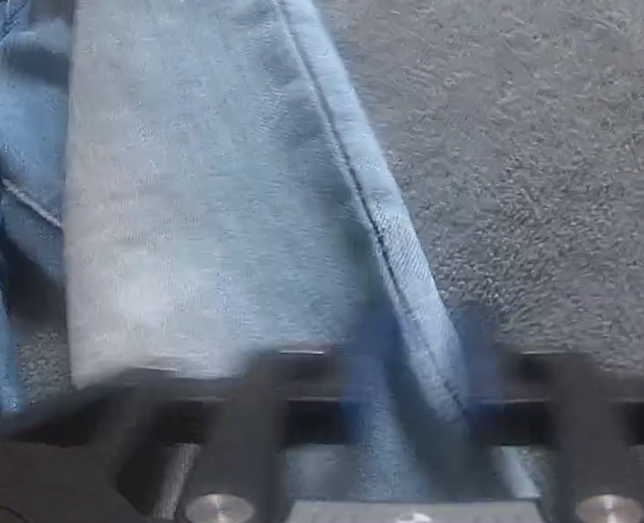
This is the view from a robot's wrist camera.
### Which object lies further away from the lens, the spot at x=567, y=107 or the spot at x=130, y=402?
The spot at x=567, y=107.

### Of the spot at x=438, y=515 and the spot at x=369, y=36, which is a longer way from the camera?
The spot at x=369, y=36.

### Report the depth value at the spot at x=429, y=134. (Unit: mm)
Roughly 183 mm.

